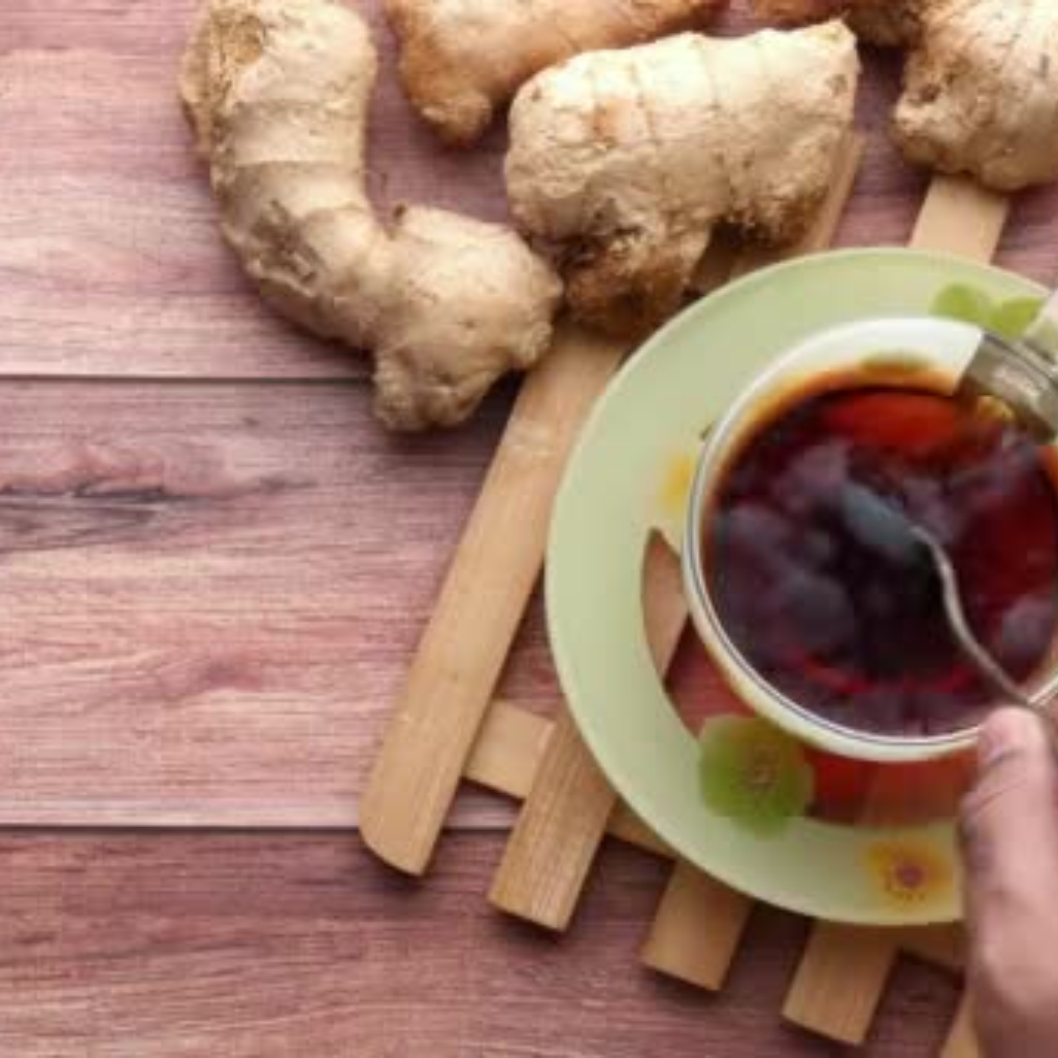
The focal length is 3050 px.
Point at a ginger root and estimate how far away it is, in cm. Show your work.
Pixel: (675, 159)
Edges: (527, 233), (858, 60)
Apparent size = √((858 − 527)² + (233 − 60)²) = 373 px
Actual size ≈ 8.2 cm
Distance from the camera = focal length × actual size ÷ apparent size = 3050 × 8.2 ÷ 373 = 67.1 cm
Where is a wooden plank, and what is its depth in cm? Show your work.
Pixel: (477, 604)
Edges: (385, 858), (583, 332)
Apparent size = √((583 − 385)² + (858 − 332)²) = 562 px
Actual size ≈ 12.4 cm
Distance from the camera = focal length × actual size ÷ apparent size = 3050 × 12.4 ÷ 562 = 67.3 cm
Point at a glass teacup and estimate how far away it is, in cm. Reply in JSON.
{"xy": [994, 391], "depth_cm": 61.1}
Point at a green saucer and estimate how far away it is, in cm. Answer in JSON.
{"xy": [654, 499], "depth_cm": 65.4}
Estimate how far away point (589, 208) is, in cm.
66.8
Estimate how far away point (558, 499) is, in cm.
65.4
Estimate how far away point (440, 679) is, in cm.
67.4
